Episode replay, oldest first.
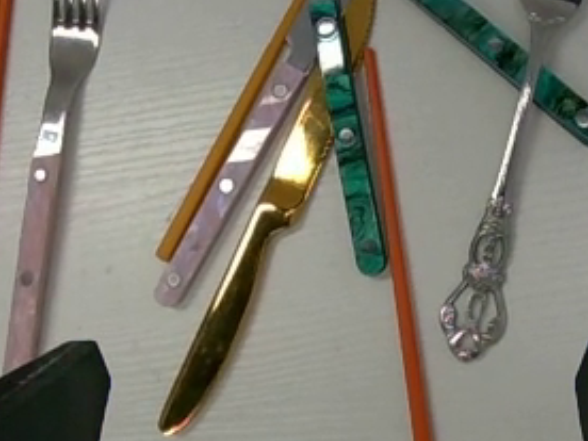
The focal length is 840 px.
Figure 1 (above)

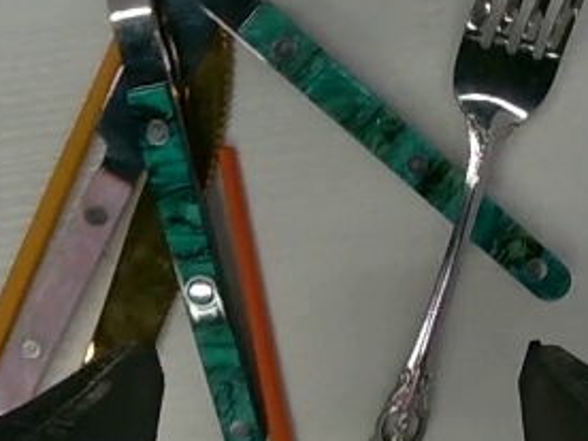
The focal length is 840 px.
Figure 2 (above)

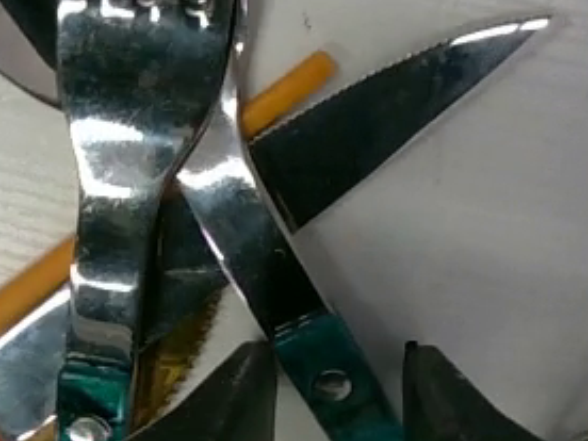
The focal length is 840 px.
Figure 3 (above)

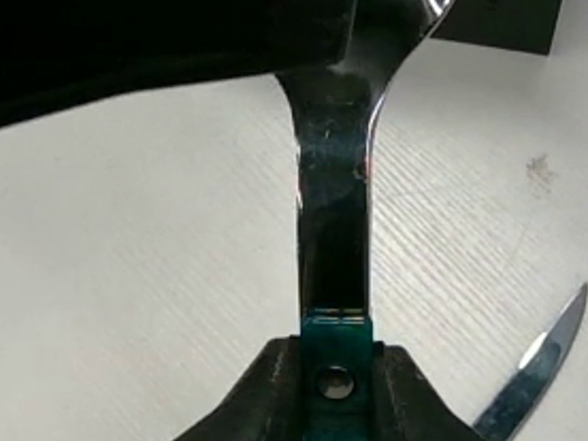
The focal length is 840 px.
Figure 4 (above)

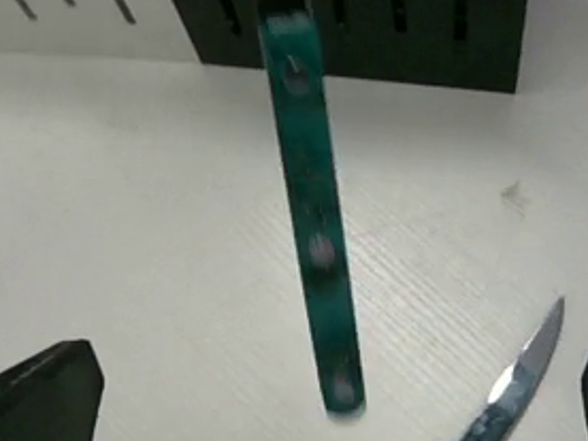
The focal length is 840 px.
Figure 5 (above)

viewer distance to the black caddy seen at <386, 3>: 42 centimeters
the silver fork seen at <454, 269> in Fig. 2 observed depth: 23 centimeters
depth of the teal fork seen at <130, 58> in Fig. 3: 12 centimeters
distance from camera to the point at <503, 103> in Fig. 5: 47 centimeters
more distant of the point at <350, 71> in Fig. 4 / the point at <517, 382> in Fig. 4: the point at <517, 382> in Fig. 4
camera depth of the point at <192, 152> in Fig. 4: 44 centimeters
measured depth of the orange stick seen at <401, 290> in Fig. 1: 33 centimeters
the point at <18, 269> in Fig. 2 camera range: 24 centimeters
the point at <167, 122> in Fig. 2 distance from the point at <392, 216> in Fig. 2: 7 centimeters
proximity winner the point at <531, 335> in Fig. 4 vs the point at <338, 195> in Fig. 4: the point at <338, 195> in Fig. 4
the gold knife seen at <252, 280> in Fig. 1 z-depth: 35 centimeters
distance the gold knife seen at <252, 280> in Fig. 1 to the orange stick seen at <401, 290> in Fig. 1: 6 centimeters
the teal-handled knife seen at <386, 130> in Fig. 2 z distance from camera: 22 centimeters
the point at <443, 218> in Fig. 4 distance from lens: 41 centimeters
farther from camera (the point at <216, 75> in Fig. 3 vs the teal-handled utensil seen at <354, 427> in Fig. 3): the teal-handled utensil seen at <354, 427> in Fig. 3
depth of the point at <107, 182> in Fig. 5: 49 centimeters
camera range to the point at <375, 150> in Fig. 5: 47 centimeters
